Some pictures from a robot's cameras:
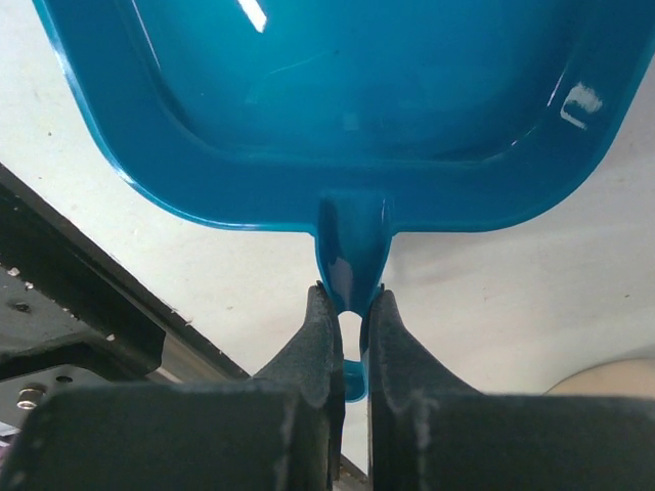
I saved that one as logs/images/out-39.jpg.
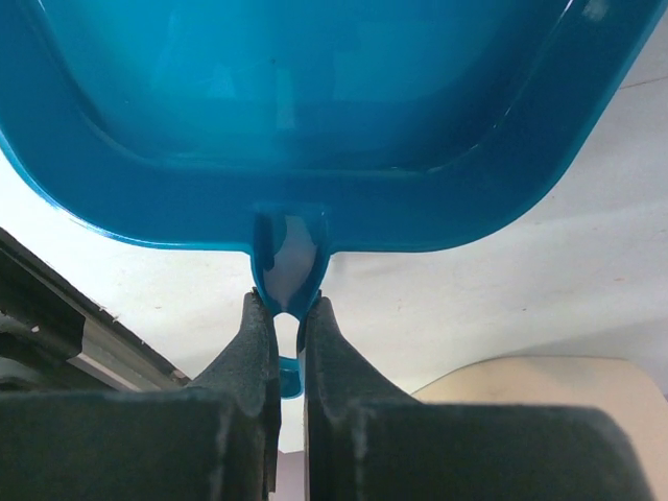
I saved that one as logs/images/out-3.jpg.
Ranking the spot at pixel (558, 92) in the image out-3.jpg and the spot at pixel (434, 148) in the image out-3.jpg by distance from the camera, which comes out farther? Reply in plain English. the spot at pixel (434, 148) in the image out-3.jpg
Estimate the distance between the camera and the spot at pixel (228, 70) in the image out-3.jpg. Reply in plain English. Maybe 0.101 m.
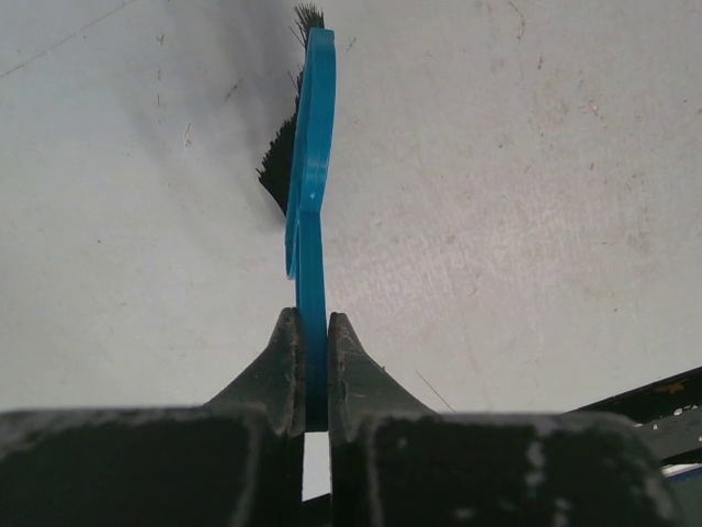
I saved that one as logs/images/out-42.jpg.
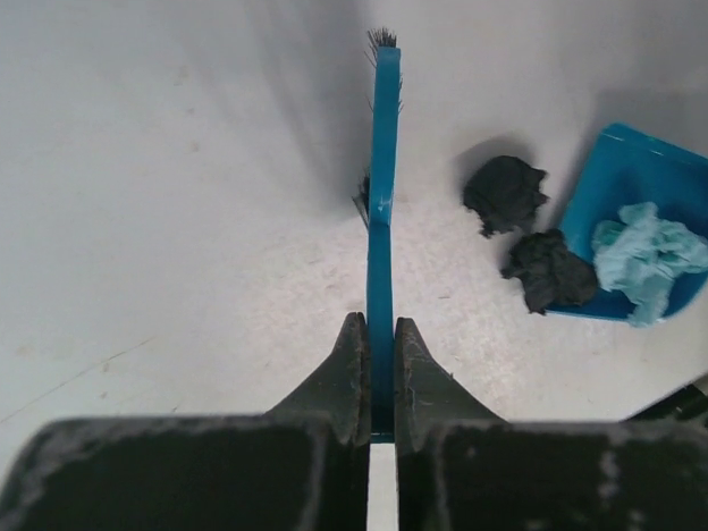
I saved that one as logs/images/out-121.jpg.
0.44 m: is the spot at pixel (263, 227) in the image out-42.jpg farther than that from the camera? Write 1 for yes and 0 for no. 0
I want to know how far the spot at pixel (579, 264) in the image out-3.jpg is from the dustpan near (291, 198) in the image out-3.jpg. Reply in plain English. That's roughly 0.149 m.
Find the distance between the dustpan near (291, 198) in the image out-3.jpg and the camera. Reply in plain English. Close to 0.121 m.
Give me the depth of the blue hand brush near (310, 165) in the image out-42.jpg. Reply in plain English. It's about 0.154 m away.
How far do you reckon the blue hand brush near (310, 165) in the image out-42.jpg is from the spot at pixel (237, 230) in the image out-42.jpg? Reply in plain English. Looks like 0.105 m.
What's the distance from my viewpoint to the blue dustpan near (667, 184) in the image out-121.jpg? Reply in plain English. 0.297 m from the camera.
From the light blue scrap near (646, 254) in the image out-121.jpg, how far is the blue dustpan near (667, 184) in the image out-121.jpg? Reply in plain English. Around 0.049 m, point to point.
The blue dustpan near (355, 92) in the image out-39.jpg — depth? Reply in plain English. I'd say 0.115 m.
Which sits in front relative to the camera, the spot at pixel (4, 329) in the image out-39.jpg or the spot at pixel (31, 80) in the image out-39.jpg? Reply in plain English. It's the spot at pixel (31, 80) in the image out-39.jpg.
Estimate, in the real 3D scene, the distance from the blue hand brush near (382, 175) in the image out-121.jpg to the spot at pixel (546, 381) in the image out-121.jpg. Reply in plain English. Estimated: 0.285 m.
